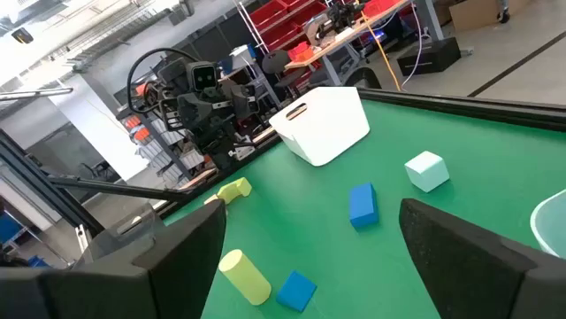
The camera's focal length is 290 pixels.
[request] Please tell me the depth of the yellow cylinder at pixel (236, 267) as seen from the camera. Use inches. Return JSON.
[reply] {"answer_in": 11.4}
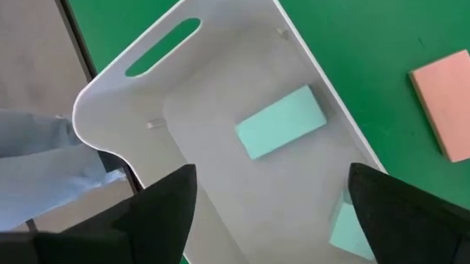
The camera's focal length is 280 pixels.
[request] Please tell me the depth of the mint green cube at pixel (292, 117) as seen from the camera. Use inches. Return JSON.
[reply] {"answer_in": 7.1}
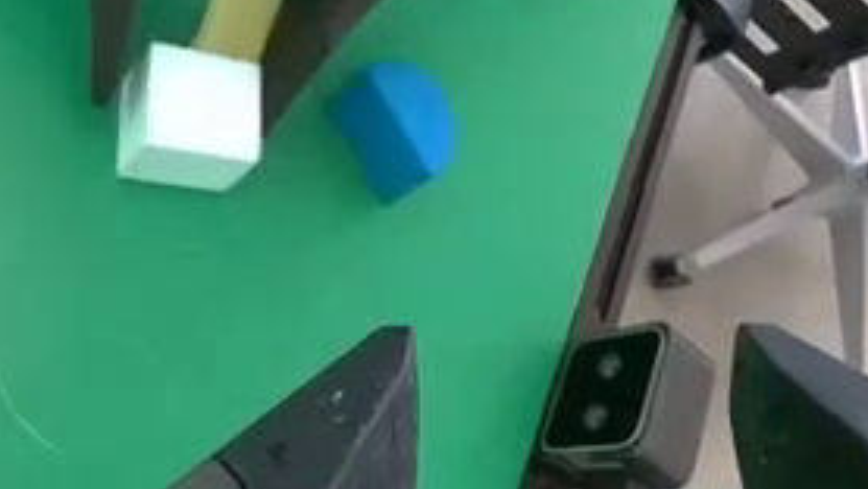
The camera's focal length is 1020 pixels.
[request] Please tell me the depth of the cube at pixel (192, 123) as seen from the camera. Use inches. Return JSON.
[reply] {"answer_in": 10.4}
